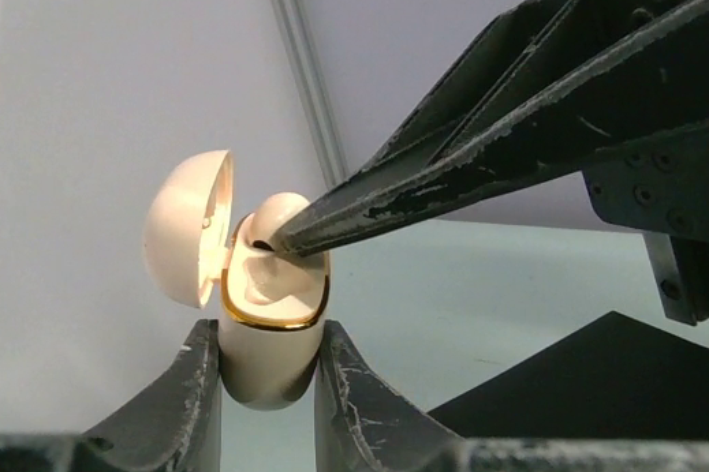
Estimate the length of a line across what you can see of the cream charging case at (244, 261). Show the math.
Physical span ~ 5.1 cm
Edges: (179, 164), (313, 365)
Span in the image = sqrt((313 - 179)**2 + (365 - 164)**2) = 242 px
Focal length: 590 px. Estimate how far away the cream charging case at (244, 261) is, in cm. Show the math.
Distance from the camera = focal length * physical span / span in the image = 590 * 5.1 / 242 = 12.4 cm
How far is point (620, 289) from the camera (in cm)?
62.0
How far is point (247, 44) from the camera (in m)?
0.775
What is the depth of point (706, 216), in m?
0.121
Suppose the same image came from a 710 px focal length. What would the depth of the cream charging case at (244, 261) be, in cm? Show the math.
Distance from the camera = focal length * physical span / span in the image = 710 * 5.1 / 242 = 15.0 cm
